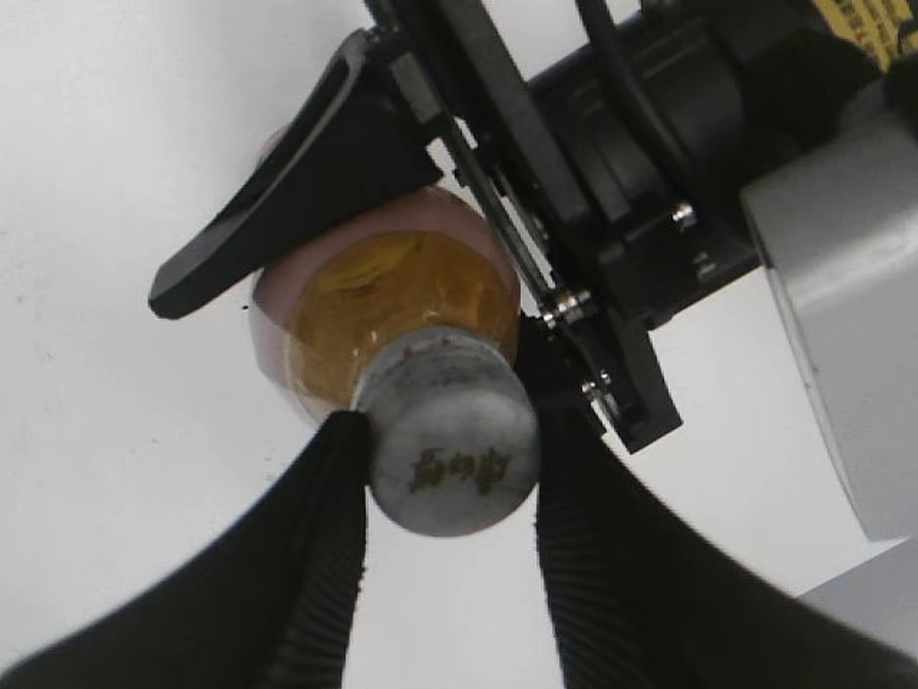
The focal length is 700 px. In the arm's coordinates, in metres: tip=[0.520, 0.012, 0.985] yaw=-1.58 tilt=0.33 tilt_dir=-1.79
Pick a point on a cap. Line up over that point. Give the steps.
Cap: at (448, 445)
Spot straight below the gripper: (455, 465)
Error right in the image: about -0.004 m
Error up in the image: about 0.011 m
Image right, in the arm's axes = (cos(yaw), sin(yaw)) = (cos(-1.58), sin(-1.58)) = (-0.009, -1.000)
Image up, in the arm's axes = (-sin(yaw), cos(yaw)) = (1.000, -0.009)
Move = error right * image right + error up * image up = -0.004 * (-0.009, -1.000) + 0.011 * (1.000, -0.009) = (0.011, 0.004) m
New position = tip + move = (0.520, 0.012) + (0.011, 0.004) = (0.531, 0.016) m
Distance to move = sqrt(0.011^2 + 0.004^2) = 0.012 m
Already lined up (within 0.02 m)? 0.012 < 0.02, so yes
